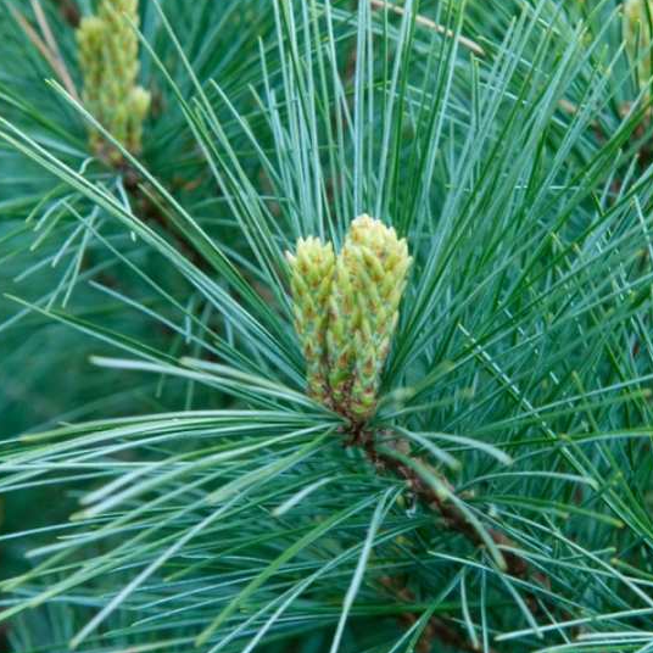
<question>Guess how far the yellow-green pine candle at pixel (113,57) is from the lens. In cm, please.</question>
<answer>The yellow-green pine candle at pixel (113,57) sits about 47 centimeters away.</answer>
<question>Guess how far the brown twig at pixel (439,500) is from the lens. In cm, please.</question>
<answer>The brown twig at pixel (439,500) sits about 39 centimeters away.</answer>
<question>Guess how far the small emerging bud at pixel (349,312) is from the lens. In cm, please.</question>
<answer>The small emerging bud at pixel (349,312) sits about 37 centimeters away.</answer>
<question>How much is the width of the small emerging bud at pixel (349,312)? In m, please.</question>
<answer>Best guess: 0.02 meters.</answer>
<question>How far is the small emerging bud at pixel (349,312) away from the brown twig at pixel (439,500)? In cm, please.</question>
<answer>About 4 centimeters.</answer>
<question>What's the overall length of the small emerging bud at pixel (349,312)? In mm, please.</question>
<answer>I make the small emerging bud at pixel (349,312) about 33 millimeters.</answer>
